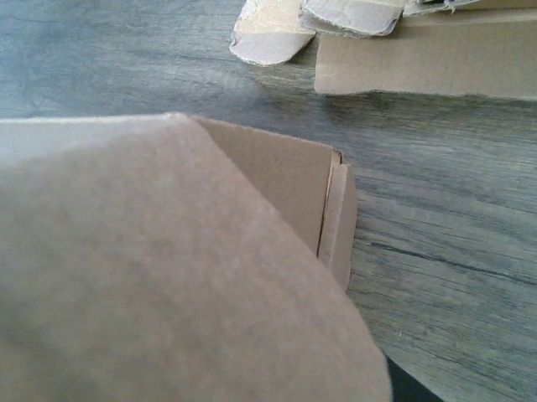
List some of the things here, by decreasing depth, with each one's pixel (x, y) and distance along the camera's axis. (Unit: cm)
- torn cardboard piece: [266, 32], 21.6 cm
- torn cardboard piece: [490, 53], 15.2 cm

